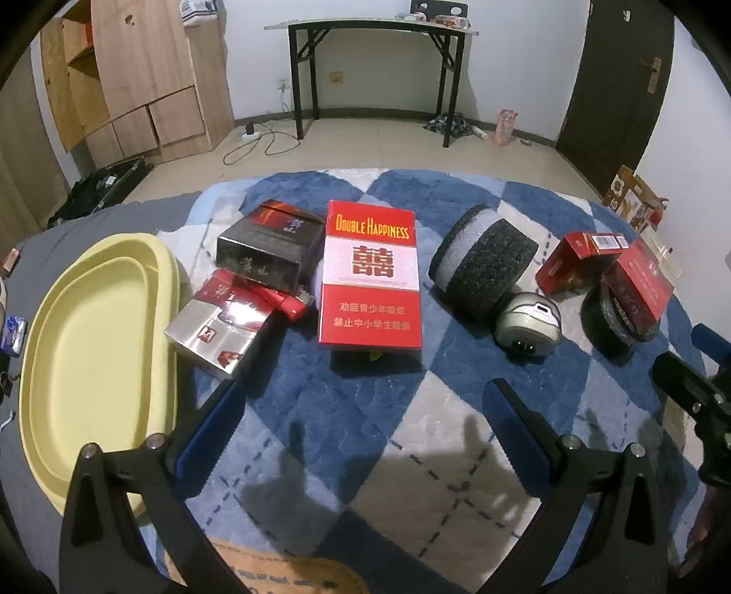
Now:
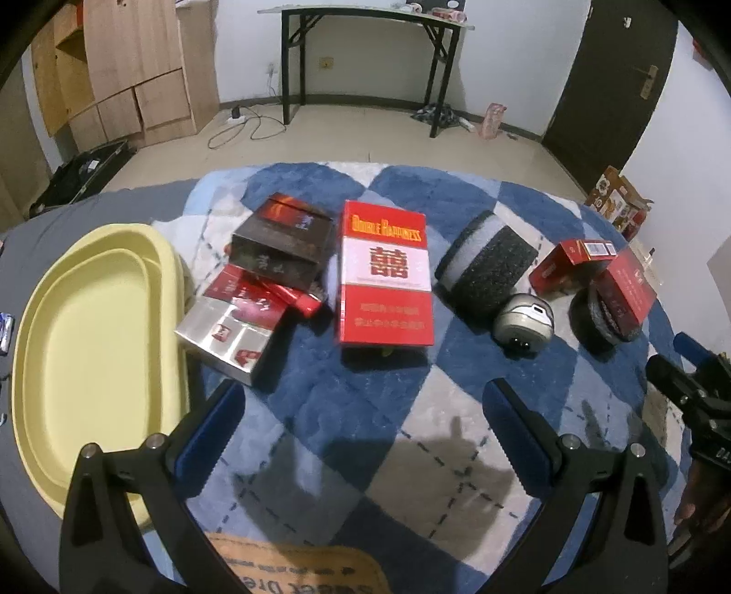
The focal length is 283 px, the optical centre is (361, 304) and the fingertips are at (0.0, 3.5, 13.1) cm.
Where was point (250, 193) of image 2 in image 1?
[249, 202]
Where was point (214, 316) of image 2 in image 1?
[201, 318]
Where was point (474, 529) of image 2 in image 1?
[470, 549]
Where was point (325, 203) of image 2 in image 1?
[321, 209]
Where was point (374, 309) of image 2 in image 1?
[356, 309]
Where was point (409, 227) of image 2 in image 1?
[396, 224]
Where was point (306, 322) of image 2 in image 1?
[297, 326]
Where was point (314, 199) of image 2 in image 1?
[310, 206]
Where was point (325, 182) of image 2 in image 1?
[323, 189]
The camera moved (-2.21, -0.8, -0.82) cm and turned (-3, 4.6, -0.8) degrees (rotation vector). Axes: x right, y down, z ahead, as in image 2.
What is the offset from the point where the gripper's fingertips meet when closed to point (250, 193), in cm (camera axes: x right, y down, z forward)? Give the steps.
In image 1: (249, 202)
Lens distortion: large, but it has little effect on this depth
Corrected for the turn = (249, 202) rotated by (3, -4.6, 0.8) degrees = (221, 179)
Parallax in x = 221 - 250 = -29 px
Pixels from centre = 221 - 361 = -140 px
Depth = (focal length * move right - pixels from centre * move ahead) / parallax = (283 * (-2.21) - (-140) * (-0.82)) / (-29) = (-625.43 - 114.8) / (-29) = -740.23 / (-29) = 25.5 cm
Right of the camera ~ -11.3 cm
Down from the camera ~ -11.3 cm
From the fingertips = (right, down, depth) - fingertips = (-11.3, -11.3, 25.5) - (0.0, 3.5, 13.1) = (-11.3, -14.8, 12.4) cm
Would closing now pinch that exact spot? no
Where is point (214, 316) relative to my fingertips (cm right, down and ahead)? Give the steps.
In image 1: (201, 318)
Lens distortion: too large to triangulate
Depth by eye ~ 15.6 cm
Right of the camera ~ -9.0 cm
Down from the camera ~ 0.7 cm
From the fingertips = (right, down, depth) - fingertips = (-9.0, 0.7, 15.6) - (0.0, 3.5, 13.1) = (-9.0, -2.8, 2.5) cm
Would closing now pinch that exact spot? no
